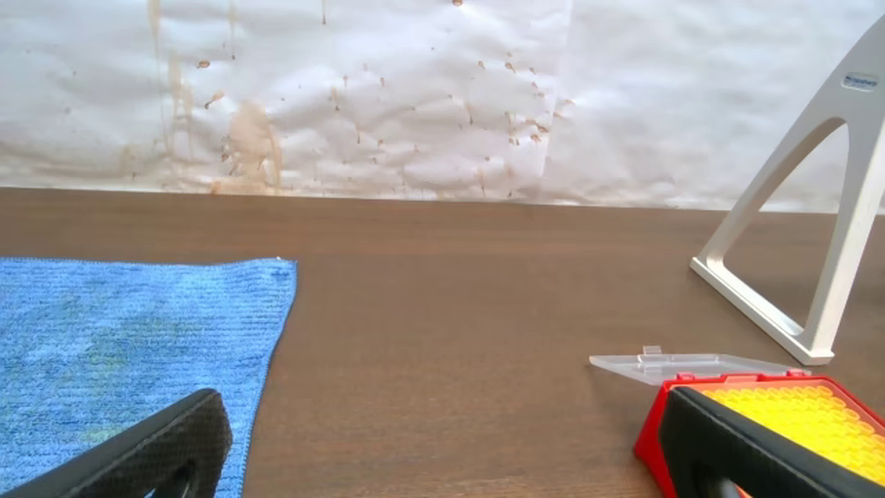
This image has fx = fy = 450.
With the gripper as reference, the blue cloth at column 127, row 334 sits to the left.
For the fingertips to be even with the blue cloth, the arm must advance 0.192 m.
